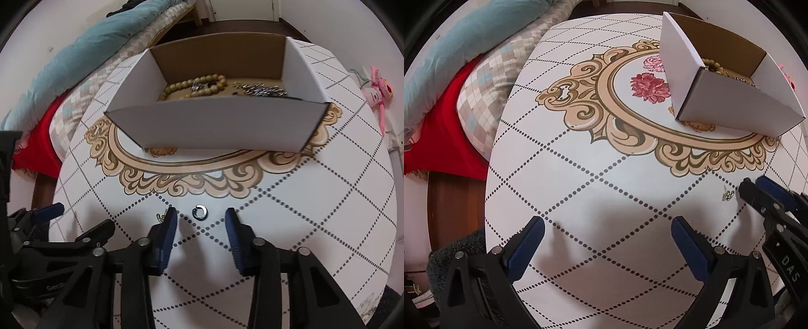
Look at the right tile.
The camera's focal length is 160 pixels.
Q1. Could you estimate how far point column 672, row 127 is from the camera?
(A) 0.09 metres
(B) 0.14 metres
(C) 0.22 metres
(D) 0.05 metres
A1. (B) 0.14 metres

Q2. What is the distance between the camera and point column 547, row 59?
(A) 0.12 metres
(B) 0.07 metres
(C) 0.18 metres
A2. (C) 0.18 metres

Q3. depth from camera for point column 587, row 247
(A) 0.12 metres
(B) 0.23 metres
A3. (A) 0.12 metres

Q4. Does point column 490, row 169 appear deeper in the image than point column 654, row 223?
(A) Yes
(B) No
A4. (A) Yes

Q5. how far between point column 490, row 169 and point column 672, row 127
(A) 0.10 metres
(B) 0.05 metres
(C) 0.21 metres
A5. (C) 0.21 metres

